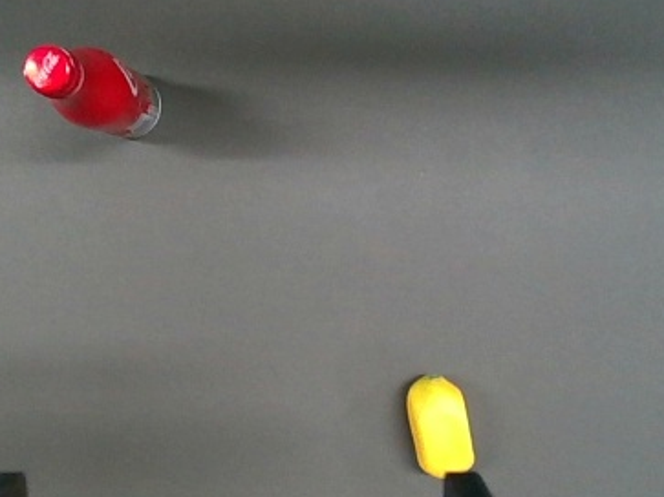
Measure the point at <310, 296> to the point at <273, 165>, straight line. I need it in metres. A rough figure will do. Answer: 0.11 metres.
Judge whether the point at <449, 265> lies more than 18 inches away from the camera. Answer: Yep.
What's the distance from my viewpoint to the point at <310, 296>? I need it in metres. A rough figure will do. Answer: 0.61 metres.
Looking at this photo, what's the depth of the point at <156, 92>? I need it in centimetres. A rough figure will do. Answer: 57 centimetres.
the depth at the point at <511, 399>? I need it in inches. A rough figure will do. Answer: 25 inches.
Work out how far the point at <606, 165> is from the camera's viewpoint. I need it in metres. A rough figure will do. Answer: 0.62 metres.
